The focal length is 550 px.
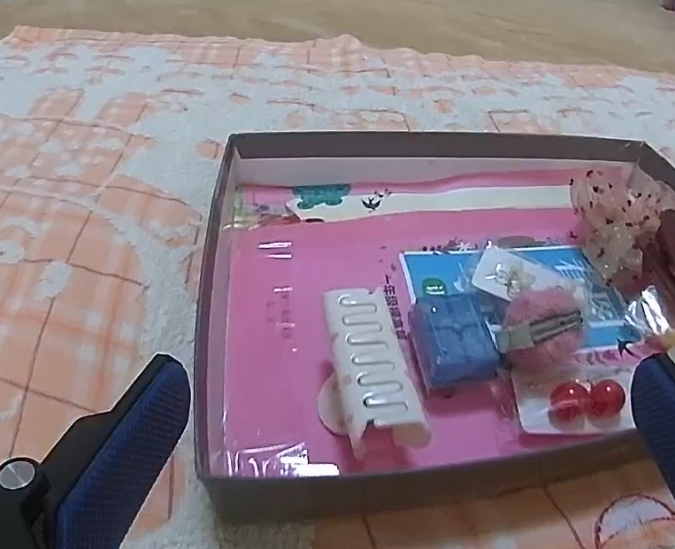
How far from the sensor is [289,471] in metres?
0.205

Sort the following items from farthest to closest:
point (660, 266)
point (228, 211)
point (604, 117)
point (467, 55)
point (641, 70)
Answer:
point (641, 70), point (467, 55), point (604, 117), point (228, 211), point (660, 266)

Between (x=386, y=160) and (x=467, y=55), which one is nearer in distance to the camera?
(x=386, y=160)

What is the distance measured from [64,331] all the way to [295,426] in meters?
0.125

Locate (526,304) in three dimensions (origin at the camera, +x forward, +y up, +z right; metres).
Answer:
(0.230, -0.014, 0.083)

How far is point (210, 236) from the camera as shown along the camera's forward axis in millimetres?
257

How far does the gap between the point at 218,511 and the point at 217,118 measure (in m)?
0.317

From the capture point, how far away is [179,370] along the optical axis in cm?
10.9

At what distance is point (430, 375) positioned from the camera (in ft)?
0.738

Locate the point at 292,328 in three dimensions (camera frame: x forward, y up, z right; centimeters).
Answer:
(26.2, -2.6, -2.2)

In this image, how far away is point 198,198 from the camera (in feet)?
1.102

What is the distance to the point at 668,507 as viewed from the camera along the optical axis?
18.6cm

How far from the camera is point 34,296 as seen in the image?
0.861ft

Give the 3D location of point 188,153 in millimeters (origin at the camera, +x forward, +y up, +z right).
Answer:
(374, 84, -108)

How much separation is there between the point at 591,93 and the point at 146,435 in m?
0.570

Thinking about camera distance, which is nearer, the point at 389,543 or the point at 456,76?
the point at 389,543

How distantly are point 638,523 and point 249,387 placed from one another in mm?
175

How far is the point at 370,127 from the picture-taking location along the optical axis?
0.421 meters

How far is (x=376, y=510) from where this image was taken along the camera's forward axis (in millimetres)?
189

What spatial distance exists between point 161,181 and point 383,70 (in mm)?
257

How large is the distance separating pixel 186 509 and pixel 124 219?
188 mm

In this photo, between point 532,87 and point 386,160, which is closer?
point 386,160

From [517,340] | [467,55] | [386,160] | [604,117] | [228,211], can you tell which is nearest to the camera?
[517,340]
